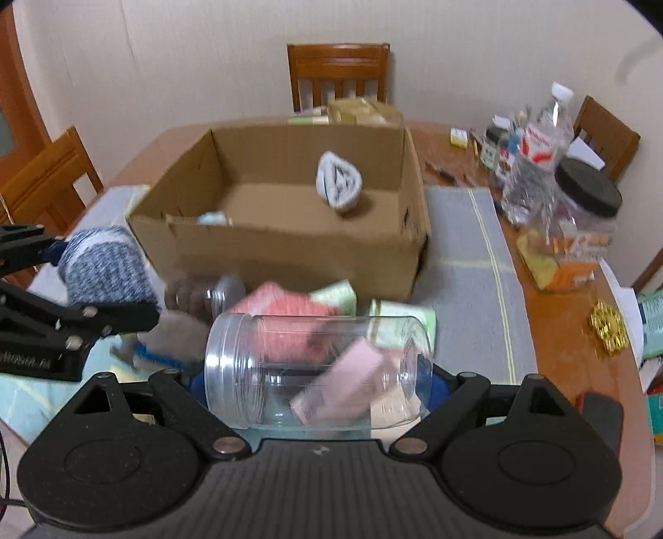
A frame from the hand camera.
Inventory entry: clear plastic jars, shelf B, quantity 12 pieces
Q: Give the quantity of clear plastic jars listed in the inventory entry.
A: 12 pieces
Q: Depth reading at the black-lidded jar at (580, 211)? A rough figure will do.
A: Its depth is about 9 in.
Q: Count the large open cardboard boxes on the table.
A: There is one large open cardboard box.
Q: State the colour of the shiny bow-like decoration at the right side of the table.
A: The shiny decoration is gold.
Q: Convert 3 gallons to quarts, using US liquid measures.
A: 12 quarts
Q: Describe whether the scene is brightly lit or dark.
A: Brightly lit
